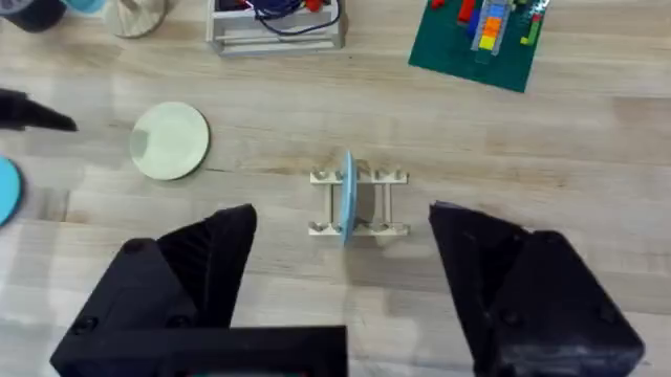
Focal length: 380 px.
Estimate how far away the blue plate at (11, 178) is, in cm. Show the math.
Actual span ≈ 8.2 cm
Edge pixels: (10, 161), (10, 217)
Apparent span = 217 − 161 = 56 px
Distance = focal length × actual span / apparent span = 380 × 8.2 / 56 = 55.6 cm
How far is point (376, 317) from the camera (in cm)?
47.9
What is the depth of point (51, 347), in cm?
50.9
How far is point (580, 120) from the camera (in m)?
0.503
